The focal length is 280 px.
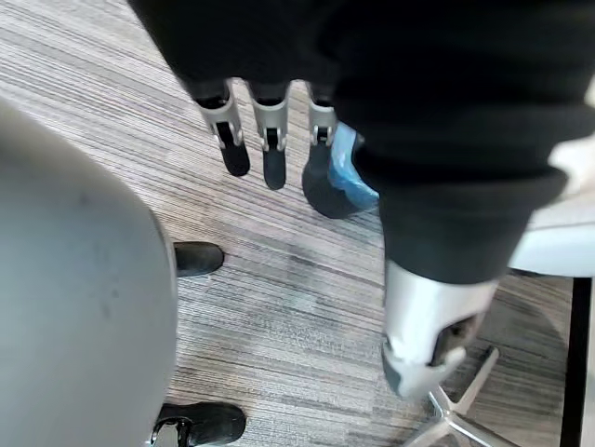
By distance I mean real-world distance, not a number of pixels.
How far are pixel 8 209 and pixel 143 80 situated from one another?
590mm

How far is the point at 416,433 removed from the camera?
1.998 feet

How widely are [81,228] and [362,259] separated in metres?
0.601

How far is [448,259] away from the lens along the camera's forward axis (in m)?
0.062

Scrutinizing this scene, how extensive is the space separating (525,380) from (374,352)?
0.487 meters

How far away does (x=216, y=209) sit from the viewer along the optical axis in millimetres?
563

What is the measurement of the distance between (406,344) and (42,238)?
120mm

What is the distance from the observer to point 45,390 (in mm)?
87

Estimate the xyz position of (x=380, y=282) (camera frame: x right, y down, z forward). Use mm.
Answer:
(176, 121, 671)

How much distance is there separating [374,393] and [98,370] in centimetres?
64.2

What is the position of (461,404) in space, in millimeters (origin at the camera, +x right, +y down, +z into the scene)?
(336, 375, 613)

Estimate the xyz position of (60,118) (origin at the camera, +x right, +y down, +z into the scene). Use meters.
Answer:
(-0.434, -0.199, 0.494)

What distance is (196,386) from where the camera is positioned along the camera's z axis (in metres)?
0.511

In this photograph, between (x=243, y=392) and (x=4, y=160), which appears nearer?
(x=4, y=160)

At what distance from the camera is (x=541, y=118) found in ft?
0.147

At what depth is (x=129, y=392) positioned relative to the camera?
11.8 cm

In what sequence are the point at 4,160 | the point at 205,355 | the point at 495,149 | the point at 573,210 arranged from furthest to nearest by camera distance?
the point at 205,355, the point at 573,210, the point at 4,160, the point at 495,149

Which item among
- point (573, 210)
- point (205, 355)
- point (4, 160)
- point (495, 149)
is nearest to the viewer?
point (495, 149)

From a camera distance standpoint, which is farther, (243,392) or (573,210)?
(243,392)

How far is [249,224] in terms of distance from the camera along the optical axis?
1.908ft

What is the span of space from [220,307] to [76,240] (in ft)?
1.545

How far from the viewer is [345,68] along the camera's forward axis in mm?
53

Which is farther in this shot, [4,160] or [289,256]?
[289,256]
